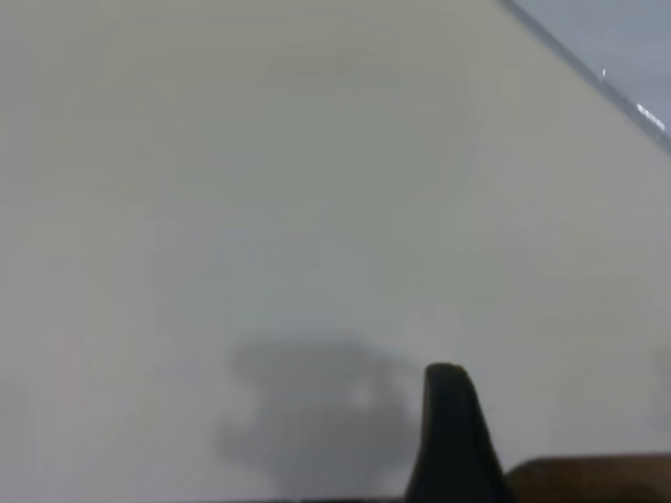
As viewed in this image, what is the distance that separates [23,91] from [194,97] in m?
0.14

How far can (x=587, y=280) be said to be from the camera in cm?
49.4

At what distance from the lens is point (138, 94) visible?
52.0 cm

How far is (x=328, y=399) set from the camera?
19.09 inches

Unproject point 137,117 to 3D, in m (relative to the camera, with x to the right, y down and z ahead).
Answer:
(-0.164, -0.113, 0.518)

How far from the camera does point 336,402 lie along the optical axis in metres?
0.48

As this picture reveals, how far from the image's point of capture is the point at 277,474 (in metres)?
0.48

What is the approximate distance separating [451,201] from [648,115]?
168mm

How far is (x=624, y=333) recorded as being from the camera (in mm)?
488

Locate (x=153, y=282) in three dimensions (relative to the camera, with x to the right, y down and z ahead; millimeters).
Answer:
(-146, 18, 499)

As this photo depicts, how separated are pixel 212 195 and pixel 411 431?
238 mm

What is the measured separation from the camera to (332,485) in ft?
1.56

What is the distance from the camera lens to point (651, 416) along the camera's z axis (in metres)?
0.48

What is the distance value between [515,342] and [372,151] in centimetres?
18.5

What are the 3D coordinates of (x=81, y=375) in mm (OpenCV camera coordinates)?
(-197, 88, 489)

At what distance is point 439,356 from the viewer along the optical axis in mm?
489

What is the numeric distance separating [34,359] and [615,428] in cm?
43.8

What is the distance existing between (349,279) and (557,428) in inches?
7.47
